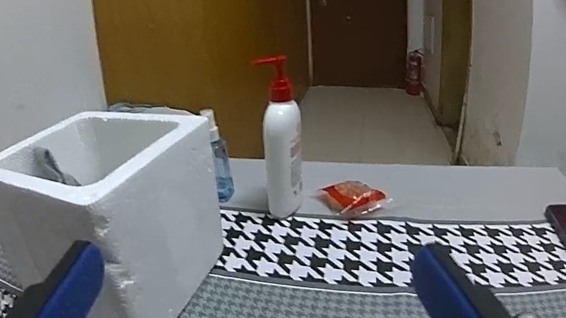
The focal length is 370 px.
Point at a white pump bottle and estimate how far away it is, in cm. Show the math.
Position in the image: (282, 143)
Endpoints: (262, 138), (301, 135)
Size in pixels = √((301 − 262)² + (138 − 135)²) = 39 px
Real size ≈ 4.9 cm
Depth = focal length × real size ÷ size in pixels = 370 × 4.9 ÷ 39 = 46.5 cm
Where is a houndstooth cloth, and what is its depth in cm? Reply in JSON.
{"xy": [317, 270], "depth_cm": 37.3}
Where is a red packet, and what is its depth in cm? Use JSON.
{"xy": [350, 196], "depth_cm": 46.2}
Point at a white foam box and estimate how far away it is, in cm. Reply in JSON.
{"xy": [110, 209], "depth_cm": 23.2}
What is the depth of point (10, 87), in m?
1.185
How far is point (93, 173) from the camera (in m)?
0.416
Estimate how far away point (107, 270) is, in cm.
23.7
